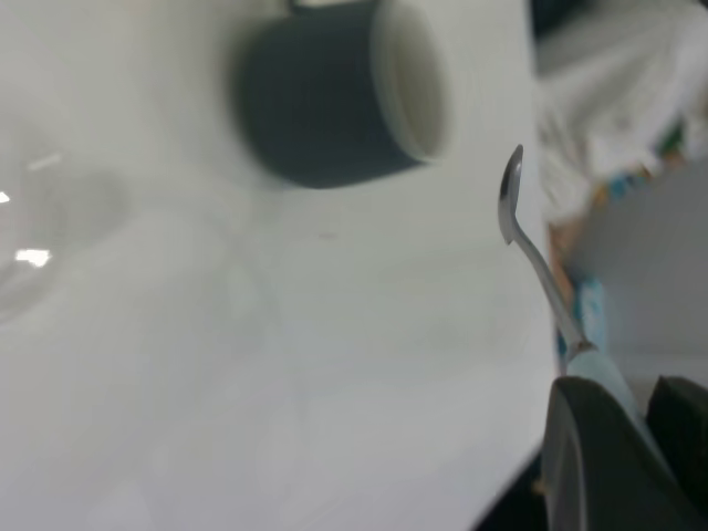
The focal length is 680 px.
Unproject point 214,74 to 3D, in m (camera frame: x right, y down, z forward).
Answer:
(-0.075, -0.101, 0.345)

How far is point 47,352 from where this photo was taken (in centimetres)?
25.7

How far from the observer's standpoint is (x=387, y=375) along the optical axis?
1.575ft

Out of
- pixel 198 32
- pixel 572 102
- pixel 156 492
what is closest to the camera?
pixel 156 492

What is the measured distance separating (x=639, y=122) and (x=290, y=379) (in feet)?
2.935

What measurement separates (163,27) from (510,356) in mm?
506

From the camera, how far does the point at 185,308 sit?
1.045 ft

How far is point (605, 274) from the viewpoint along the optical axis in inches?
65.91

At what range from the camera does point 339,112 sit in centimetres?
31.6

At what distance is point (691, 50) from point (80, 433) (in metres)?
0.988

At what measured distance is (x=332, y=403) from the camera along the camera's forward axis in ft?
1.374

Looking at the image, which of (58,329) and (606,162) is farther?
(606,162)

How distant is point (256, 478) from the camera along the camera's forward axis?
35.5 centimetres

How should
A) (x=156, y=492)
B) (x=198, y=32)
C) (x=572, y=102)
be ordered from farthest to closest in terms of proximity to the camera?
(x=572, y=102), (x=198, y=32), (x=156, y=492)

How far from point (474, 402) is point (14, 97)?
0.469 metres

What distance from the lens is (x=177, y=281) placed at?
31.5cm

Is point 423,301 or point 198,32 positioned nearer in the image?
point 198,32

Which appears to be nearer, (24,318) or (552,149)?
(24,318)

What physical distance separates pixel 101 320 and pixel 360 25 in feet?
0.556

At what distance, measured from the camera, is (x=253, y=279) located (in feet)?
1.185

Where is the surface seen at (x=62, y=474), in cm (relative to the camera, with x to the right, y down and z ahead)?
(-11.4, 7.7, 26.0)

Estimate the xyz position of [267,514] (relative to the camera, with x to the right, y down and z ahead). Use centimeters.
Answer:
(-5.0, 12.8, 36.1)

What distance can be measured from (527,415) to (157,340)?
540 mm
